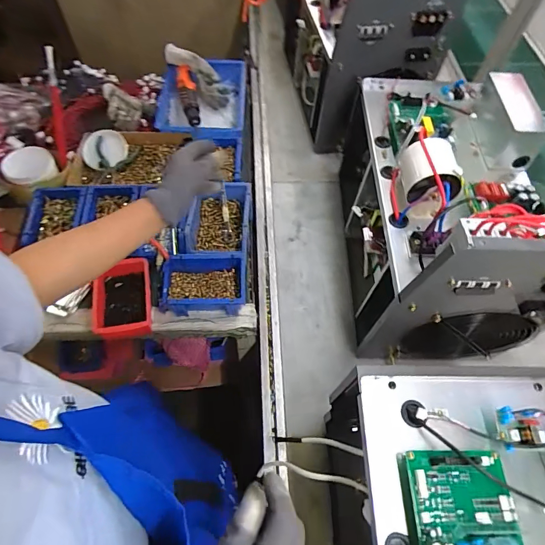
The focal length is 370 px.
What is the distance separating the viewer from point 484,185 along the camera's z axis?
56.0 cm

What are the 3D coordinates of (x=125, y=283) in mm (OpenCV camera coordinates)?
(-291, 21, 737)

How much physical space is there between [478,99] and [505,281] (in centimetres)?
42.2

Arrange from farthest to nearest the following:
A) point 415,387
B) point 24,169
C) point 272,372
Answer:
point 24,169
point 272,372
point 415,387

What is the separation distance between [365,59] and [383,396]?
0.658 metres

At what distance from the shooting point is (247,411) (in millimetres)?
1021

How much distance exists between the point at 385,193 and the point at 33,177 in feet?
2.379

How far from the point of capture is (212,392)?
40.59 inches

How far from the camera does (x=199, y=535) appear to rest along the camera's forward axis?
42.8cm

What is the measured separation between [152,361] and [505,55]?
1263mm

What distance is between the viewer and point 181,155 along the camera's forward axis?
52.1 cm

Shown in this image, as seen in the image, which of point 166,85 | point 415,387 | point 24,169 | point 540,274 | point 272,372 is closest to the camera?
point 540,274

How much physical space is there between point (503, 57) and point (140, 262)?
1098 millimetres

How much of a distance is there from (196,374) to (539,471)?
0.760 meters

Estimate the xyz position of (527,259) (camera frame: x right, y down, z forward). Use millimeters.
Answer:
(276, -14, 404)

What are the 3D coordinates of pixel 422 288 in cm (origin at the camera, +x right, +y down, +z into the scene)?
(19.0, 2.0, 47.2)

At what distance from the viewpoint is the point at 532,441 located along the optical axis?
0.388 m

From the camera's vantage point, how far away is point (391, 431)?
501 millimetres

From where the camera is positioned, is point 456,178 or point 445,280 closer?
point 445,280

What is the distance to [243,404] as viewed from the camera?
3.357 feet

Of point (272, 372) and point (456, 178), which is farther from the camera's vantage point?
point (272, 372)

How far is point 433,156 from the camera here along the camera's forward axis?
0.532 metres

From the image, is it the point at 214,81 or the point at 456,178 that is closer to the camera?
the point at 456,178
